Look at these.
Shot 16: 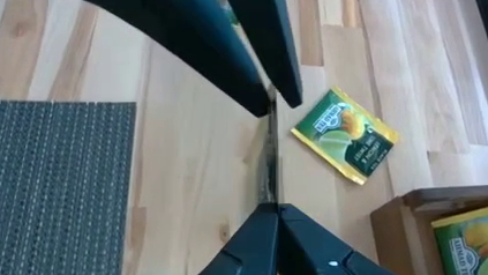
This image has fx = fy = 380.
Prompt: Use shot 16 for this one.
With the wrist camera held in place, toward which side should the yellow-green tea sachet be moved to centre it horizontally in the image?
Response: Left

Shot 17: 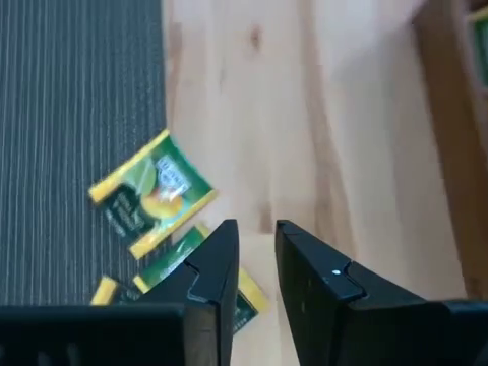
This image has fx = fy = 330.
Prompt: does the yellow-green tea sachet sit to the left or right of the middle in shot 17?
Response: Left

